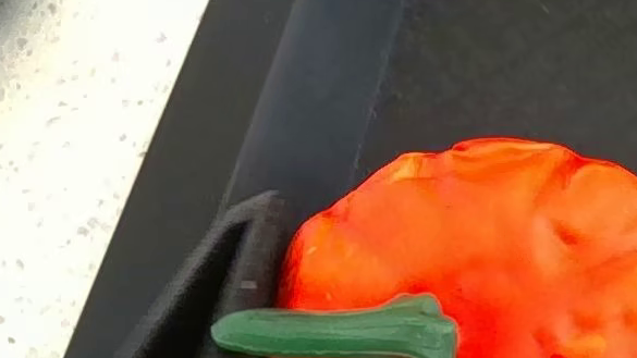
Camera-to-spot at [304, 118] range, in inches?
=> 7.1
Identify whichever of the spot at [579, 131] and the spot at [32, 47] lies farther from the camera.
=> spot at [32, 47]
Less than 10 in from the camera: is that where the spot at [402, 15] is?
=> yes
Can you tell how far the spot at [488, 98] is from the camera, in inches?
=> 7.0
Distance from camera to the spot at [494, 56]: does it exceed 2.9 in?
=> yes
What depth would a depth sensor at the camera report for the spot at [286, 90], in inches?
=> 7.0
